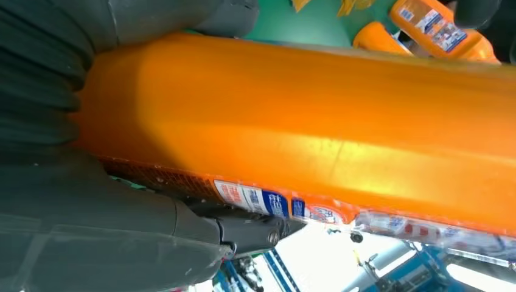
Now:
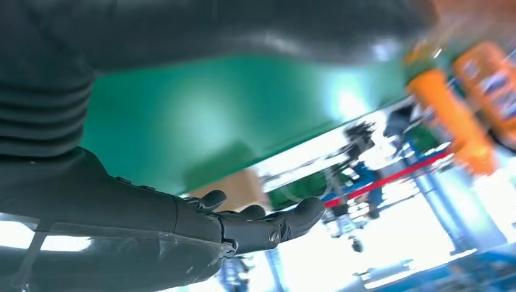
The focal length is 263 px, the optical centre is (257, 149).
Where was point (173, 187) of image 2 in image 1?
hidden
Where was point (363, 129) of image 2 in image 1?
hidden
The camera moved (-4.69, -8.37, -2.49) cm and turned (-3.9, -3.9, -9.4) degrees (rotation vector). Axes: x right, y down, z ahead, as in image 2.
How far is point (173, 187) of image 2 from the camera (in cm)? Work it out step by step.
Match in image 1: hidden, so can't triangulate
Estimated depth ≈ 77.9 cm
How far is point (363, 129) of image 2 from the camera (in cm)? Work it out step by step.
Match in image 1: hidden, so can't triangulate
Estimated depth ≈ 91.3 cm
